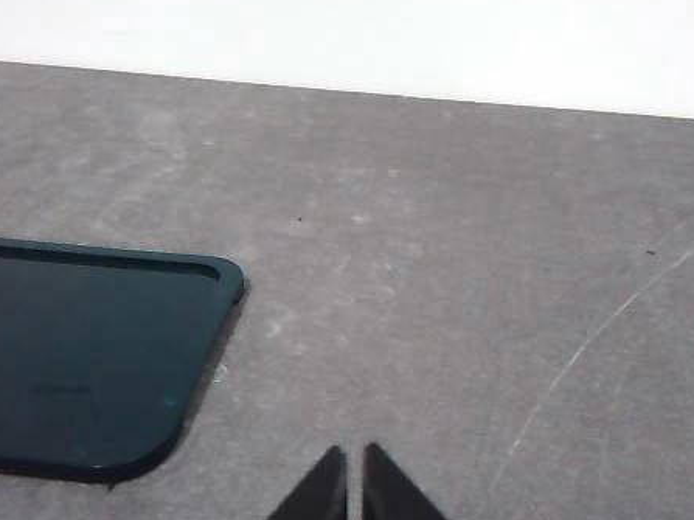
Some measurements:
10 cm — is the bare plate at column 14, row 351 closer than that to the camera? No.
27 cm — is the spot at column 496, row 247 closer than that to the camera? No.
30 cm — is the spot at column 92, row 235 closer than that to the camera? No.
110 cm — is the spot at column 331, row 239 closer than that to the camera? Yes.
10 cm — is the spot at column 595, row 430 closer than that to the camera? No.
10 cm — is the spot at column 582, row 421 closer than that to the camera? No.
